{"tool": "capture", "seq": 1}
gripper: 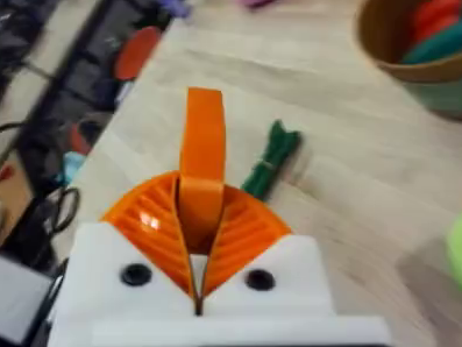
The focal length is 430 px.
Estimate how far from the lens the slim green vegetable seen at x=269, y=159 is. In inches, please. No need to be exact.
Roughly 20 inches from the viewpoint.
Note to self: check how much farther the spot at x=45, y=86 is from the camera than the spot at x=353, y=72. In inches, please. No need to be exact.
By about 57 inches.
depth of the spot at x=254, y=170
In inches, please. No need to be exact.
About 20 inches.
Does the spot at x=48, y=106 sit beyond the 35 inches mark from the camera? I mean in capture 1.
yep
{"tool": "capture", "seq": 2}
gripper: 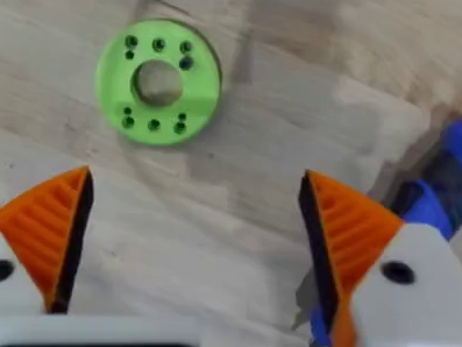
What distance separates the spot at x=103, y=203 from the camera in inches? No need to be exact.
Estimated at 14 inches.
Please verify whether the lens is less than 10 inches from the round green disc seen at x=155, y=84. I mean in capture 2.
nope
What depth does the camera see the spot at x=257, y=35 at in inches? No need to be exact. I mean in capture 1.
About 27 inches from the camera.
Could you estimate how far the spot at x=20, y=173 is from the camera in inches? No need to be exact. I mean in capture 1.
Estimated at 58 inches.
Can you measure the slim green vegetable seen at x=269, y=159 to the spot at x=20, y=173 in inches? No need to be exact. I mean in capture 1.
That's roughly 50 inches.
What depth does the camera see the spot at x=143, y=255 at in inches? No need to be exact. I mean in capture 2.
The depth is 15 inches.
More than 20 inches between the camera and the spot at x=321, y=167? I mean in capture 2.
nope
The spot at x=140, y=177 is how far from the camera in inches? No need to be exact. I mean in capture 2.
Around 13 inches.
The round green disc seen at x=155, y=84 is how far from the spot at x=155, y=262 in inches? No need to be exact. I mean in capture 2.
Somewhere around 6 inches.
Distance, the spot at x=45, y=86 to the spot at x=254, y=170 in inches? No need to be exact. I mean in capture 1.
Somewhere around 69 inches.
